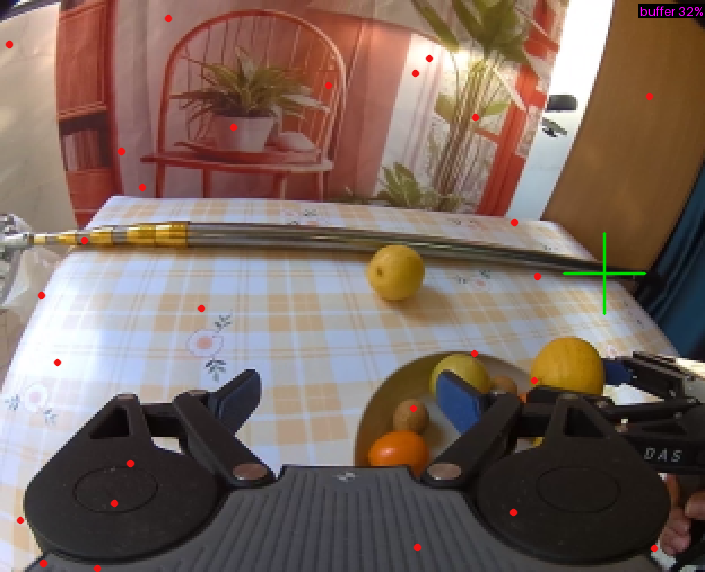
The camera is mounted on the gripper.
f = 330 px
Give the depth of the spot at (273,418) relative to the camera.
Close to 0.222 m.
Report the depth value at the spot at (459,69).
The spot at (459,69) sits about 0.578 m away.
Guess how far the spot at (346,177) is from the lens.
About 0.762 m.
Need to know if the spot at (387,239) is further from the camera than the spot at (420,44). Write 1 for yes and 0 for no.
0
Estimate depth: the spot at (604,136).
Approximately 0.495 m.
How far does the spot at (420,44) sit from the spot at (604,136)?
They're about 0.451 m apart.
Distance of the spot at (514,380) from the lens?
Estimated at 0.258 m.
